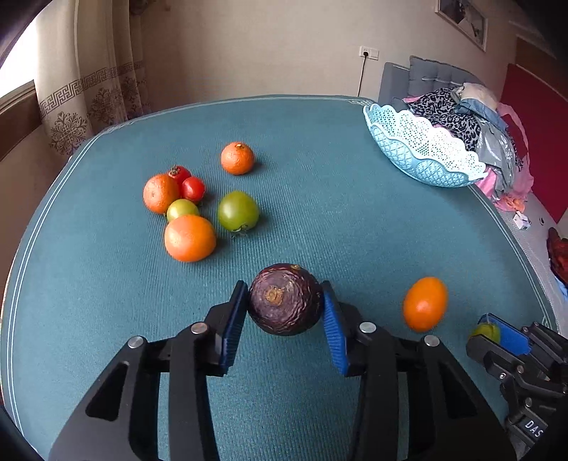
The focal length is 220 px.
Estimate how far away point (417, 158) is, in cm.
20.0
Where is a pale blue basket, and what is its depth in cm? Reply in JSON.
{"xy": [442, 170], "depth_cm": 18.9}
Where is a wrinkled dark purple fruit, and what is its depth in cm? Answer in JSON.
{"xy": [287, 296], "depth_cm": 10.5}
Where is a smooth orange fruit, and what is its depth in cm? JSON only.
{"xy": [425, 303], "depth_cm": 12.3}
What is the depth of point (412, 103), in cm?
118.0
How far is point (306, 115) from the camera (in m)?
0.38
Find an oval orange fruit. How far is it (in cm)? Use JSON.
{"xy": [237, 157], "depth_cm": 22.5}
